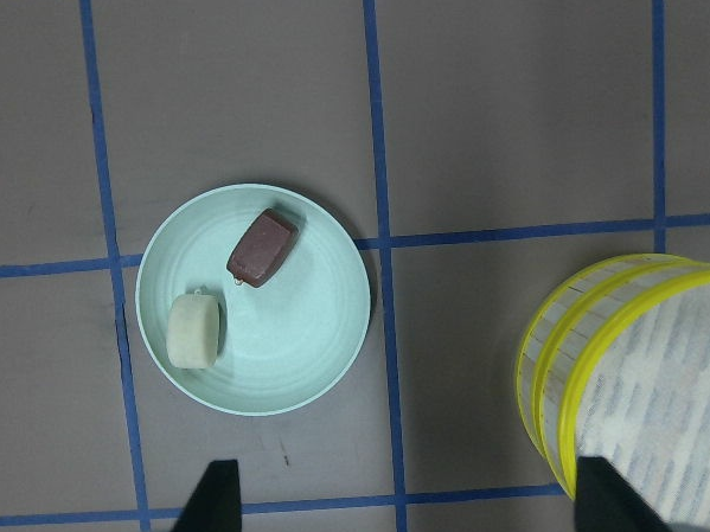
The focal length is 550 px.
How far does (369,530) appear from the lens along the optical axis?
0.512 m

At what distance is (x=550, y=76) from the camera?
0.469 meters

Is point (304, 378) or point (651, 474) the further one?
point (304, 378)

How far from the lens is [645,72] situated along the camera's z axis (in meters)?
0.467

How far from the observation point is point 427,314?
492 mm

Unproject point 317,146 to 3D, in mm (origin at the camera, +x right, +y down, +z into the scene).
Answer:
(-33, -105, 480)

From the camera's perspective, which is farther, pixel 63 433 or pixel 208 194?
pixel 63 433

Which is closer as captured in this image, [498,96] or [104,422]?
[498,96]

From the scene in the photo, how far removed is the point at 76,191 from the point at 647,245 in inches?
20.00

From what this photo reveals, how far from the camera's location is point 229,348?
49.6 centimetres

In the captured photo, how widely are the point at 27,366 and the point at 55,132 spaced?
0.703 feet

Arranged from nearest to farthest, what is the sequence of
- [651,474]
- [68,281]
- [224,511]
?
[224,511] → [651,474] → [68,281]

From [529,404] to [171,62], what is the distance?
1.371ft

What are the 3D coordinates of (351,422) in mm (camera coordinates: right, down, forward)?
(-3, 144, 502)

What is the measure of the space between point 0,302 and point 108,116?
0.196 metres

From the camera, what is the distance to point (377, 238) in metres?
0.486

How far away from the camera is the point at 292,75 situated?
1.559ft

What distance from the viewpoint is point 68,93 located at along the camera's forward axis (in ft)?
1.578

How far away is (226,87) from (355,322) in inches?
9.15

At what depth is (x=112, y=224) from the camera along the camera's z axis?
1.612 ft

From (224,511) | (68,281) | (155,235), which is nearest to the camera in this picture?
(224,511)

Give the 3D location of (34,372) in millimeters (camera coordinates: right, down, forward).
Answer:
(-294, 98, 505)

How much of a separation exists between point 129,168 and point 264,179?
0.391ft
